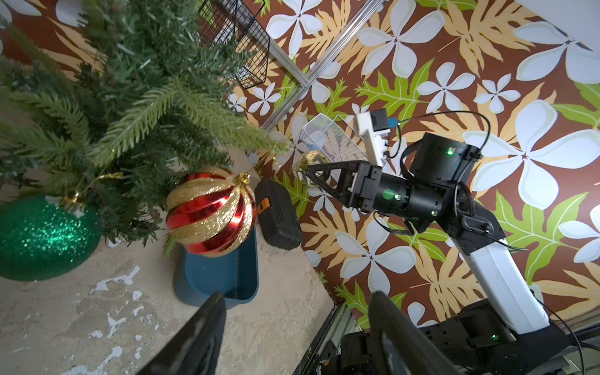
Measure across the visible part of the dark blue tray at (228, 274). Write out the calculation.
Actual size ≈ 17.1 cm
Edges: (175, 289), (257, 264)
Size in pixels = sqrt((257 - 175)^2 + (289 - 264)^2) = 86 px
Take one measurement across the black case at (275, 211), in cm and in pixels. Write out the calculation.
Actual size ≈ 25.4 cm
Edges: (265, 178), (287, 249)
Size in pixels = sqrt((287 - 265)^2 + (249 - 178)^2) = 74 px
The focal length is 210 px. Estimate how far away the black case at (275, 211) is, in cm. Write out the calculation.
Distance = focal length * actual size / size in pixels = 210 * 25.4 / 74 = 72.1 cm
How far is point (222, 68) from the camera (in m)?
0.225
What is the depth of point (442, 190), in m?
0.305
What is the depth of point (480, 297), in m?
0.608
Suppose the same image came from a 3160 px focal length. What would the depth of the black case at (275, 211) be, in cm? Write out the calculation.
Distance = focal length * actual size / size in pixels = 3160 * 25.4 / 74 = 1084.6 cm
